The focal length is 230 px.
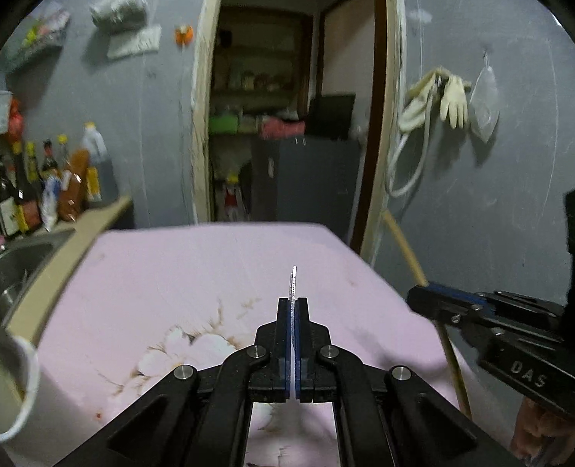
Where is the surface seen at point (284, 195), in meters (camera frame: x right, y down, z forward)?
(-0.014, -0.192, 1.178)

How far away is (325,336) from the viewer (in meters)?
0.09

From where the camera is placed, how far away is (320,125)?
1.41 meters

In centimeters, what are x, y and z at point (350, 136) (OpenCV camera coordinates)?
(34.7, -54.2, 119.6)

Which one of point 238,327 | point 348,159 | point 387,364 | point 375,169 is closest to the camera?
point 387,364

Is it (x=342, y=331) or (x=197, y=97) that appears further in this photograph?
(x=197, y=97)

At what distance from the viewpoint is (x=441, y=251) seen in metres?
0.76

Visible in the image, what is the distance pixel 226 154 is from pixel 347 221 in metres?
1.16

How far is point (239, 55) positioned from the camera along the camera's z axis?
153.1cm

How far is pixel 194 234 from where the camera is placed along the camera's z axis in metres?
0.39

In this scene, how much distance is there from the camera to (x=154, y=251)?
333mm

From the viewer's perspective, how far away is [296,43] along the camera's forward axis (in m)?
1.55

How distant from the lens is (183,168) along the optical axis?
2.136ft

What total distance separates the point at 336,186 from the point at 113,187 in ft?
3.51

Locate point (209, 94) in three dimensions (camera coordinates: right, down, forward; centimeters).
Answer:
(-24.5, -44.1, 61.6)

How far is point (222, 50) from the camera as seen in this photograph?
144.4 centimetres

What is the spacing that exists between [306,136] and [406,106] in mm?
919

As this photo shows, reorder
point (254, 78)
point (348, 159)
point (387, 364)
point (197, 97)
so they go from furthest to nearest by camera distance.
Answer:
1. point (254, 78)
2. point (348, 159)
3. point (197, 97)
4. point (387, 364)

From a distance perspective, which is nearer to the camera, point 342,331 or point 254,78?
point 342,331

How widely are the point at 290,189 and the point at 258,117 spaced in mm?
975

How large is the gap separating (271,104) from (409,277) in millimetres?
1700

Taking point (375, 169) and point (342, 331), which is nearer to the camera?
point (342, 331)

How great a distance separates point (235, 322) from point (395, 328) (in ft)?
0.58
